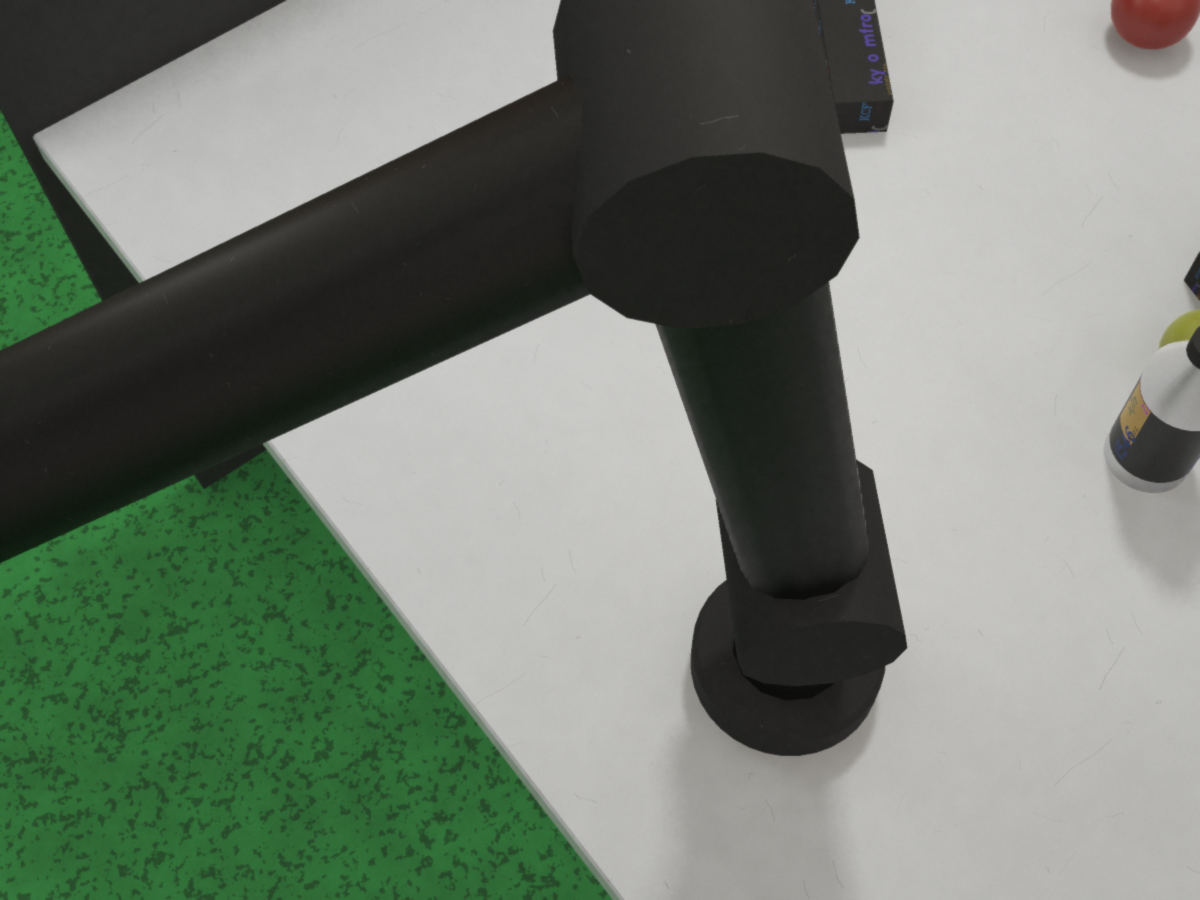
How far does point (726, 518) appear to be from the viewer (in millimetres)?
745

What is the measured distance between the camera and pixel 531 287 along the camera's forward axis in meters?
0.504

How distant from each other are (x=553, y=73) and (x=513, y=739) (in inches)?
22.46

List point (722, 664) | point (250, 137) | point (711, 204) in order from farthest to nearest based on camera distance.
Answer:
point (250, 137) > point (722, 664) > point (711, 204)

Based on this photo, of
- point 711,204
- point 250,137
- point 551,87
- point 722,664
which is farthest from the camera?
point 250,137

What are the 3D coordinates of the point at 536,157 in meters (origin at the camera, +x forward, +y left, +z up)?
(0.487, 0.021, 0.096)

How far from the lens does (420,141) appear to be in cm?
119.9

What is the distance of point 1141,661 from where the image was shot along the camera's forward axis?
38.29 inches

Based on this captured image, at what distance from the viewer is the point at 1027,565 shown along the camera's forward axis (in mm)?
1007

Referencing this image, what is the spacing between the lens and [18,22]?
44.24 inches

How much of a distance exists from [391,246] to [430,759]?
3.757ft

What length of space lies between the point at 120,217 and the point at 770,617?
0.655m

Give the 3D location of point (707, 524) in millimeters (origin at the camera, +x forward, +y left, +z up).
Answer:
(1026, -74, -51)

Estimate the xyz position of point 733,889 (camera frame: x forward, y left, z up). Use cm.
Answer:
(90.5, -8.1, -26.7)

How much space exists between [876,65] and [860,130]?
52mm

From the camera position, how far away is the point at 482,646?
0.984 m

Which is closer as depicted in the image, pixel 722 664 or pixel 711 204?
pixel 711 204

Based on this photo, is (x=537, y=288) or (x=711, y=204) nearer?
(x=711, y=204)

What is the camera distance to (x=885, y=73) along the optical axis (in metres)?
1.178

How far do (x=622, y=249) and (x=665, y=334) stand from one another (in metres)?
0.108

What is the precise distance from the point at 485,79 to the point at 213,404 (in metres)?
0.772

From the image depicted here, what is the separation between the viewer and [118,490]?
0.538 metres
